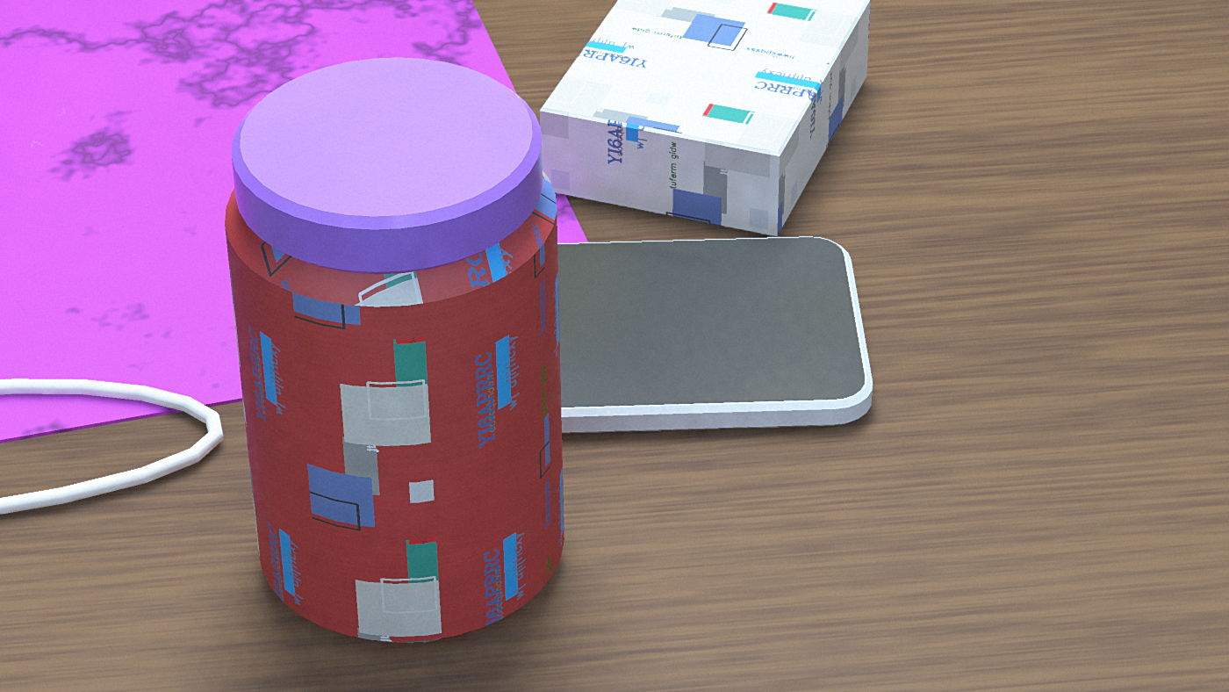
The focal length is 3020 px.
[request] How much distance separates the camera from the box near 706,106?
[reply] 33.3 inches
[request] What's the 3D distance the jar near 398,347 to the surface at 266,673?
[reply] 3.9 inches
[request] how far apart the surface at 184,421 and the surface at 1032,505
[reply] 8.6 inches
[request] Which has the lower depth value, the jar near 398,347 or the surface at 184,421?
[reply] the jar near 398,347
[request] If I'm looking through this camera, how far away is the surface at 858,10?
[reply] 35.0 inches
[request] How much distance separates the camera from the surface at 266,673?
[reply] 27.8 inches
